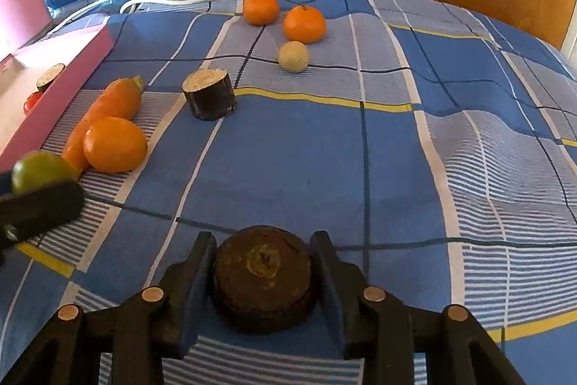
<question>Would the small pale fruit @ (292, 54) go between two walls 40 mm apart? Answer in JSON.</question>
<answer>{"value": true}</answer>
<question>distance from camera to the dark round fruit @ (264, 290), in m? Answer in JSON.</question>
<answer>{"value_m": 0.090}</answer>
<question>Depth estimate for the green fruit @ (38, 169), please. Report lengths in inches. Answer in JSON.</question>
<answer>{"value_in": 3.7}</answer>
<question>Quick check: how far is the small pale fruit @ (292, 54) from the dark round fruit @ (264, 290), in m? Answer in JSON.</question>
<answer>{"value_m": 0.176}</answer>
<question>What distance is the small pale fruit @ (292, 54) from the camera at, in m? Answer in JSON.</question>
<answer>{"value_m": 0.212}</answer>
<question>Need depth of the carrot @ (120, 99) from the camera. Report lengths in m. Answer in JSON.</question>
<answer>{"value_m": 0.177}</answer>
